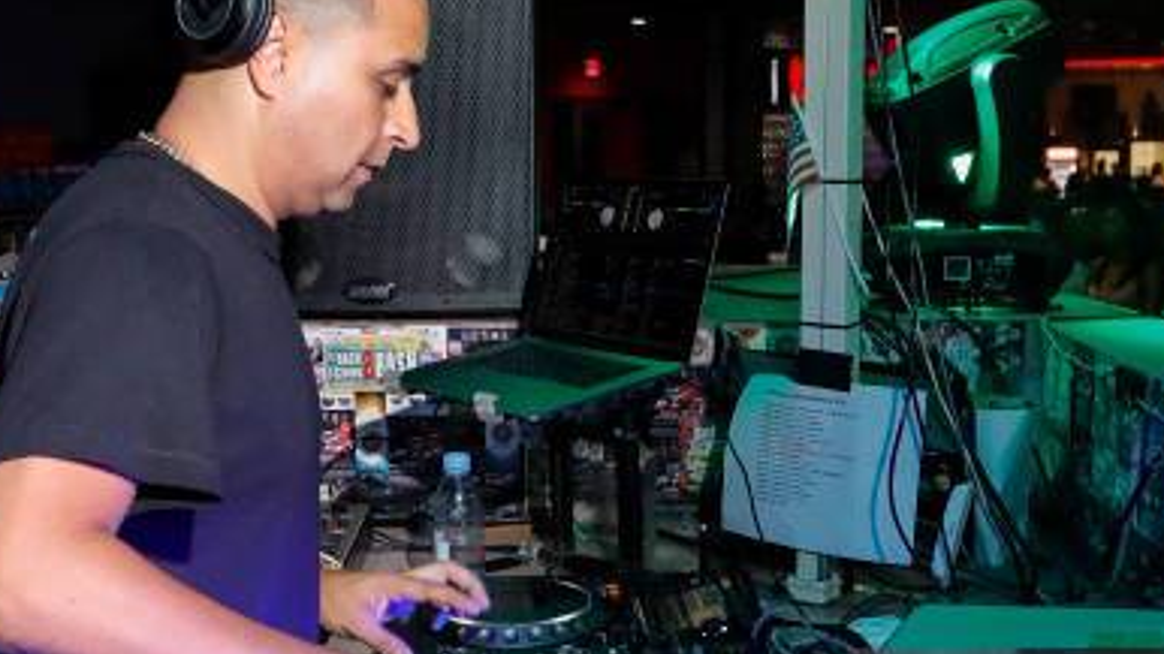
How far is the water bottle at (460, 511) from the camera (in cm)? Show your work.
Edge pixels: (456, 450), (458, 564)
Real span ≈ 16.3 cm
Apparent span = √((458 - 456)² + (564 - 450)²) = 114 px
Focal length ≈ 1630 px
Distance from the camera = focal length · real span / apparent span = 1630 · 16.3 / 114 = 233.1 cm
